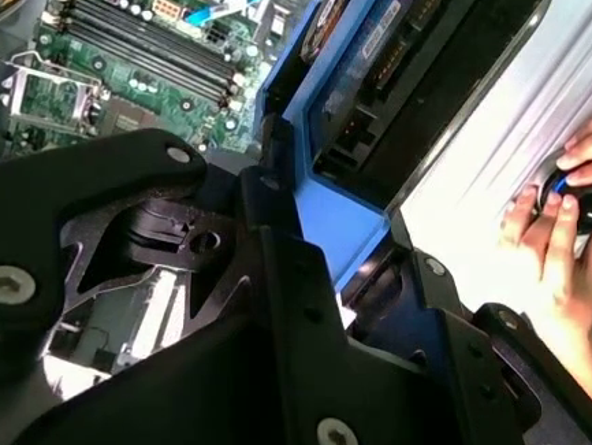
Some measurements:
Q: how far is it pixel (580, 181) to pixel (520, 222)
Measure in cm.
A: They're about 6.0 cm apart.
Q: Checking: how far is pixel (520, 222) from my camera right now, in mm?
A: 477 mm from the camera.
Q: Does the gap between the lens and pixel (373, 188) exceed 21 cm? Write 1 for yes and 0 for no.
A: 0
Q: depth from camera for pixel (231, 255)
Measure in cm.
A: 11.2 cm.
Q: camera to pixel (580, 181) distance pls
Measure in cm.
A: Looks like 44.4 cm.
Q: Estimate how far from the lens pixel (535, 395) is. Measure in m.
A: 0.107 m.
